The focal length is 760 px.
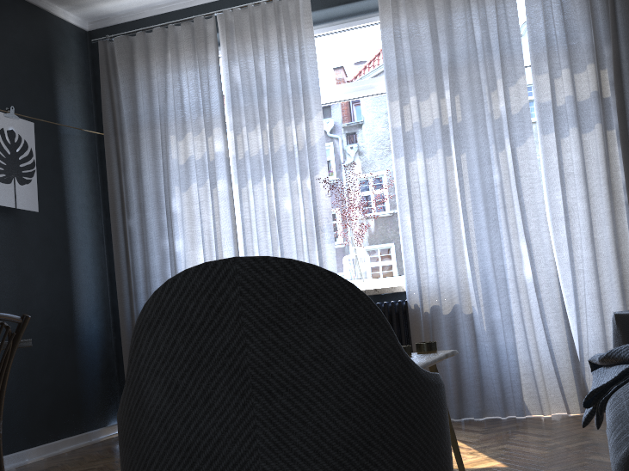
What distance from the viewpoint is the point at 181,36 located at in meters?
5.35

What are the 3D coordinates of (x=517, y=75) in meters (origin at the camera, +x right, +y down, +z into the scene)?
(1.20, -0.95, 4.48)

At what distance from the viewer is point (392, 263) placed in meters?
5.09

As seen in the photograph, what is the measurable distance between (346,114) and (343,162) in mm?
606

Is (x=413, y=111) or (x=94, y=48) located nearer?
(x=413, y=111)

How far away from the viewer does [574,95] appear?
4345 millimetres

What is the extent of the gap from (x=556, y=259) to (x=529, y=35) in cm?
133

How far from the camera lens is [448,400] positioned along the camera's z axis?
4506 mm

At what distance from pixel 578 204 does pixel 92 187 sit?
3.36 metres

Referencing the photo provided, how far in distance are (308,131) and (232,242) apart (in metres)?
0.90

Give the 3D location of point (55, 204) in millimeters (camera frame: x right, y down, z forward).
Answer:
(-1712, -199, 5190)

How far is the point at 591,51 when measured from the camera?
14.3 ft

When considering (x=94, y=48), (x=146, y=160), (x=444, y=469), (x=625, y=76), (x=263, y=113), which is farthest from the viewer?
(x=94, y=48)

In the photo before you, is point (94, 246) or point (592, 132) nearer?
point (592, 132)

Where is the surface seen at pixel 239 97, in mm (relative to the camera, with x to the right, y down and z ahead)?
(-490, -909, 5127)

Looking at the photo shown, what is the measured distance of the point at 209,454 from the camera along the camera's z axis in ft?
4.02

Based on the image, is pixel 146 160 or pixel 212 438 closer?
pixel 212 438

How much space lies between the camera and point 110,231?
562cm

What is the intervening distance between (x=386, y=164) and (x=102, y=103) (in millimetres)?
2034

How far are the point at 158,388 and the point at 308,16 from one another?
4.08 metres

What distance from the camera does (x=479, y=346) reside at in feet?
14.6

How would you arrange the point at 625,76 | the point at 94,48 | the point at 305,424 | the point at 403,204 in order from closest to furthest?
the point at 305,424 < the point at 625,76 < the point at 403,204 < the point at 94,48

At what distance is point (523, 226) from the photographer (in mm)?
4362
